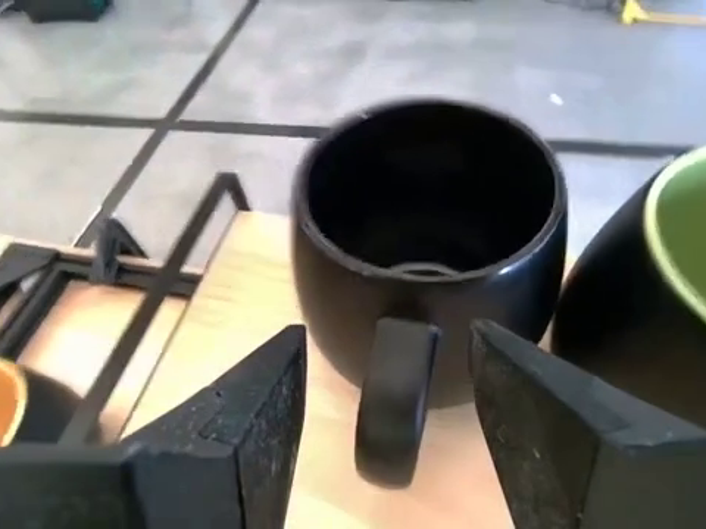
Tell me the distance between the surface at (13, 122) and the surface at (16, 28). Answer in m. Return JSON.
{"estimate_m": 0.92}
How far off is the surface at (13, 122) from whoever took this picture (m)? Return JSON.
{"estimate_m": 2.01}
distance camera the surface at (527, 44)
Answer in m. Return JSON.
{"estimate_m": 1.85}
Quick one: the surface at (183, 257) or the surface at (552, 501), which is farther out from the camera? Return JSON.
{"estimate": "surface at (183, 257)"}
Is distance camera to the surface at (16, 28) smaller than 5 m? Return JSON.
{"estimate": true}
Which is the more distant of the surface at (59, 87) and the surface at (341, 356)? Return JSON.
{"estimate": "surface at (59, 87)"}
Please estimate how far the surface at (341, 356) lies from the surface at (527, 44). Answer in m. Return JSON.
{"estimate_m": 2.02}
